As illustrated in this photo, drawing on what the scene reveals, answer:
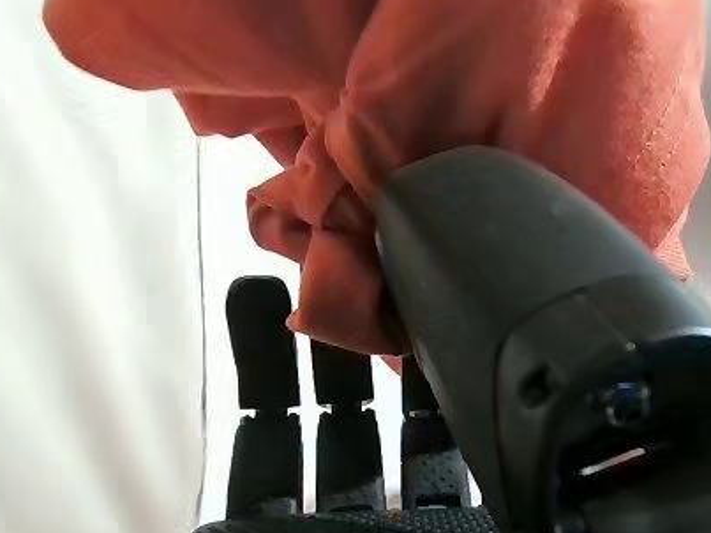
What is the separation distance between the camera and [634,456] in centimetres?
5.3

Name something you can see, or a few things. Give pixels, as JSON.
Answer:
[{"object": "red cloth", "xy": [542, 41]}]

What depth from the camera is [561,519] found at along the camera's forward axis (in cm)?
5.1

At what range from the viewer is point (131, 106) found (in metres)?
0.407

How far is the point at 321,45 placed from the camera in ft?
0.312

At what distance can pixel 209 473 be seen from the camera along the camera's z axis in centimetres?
56.2

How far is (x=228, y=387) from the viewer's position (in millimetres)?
567
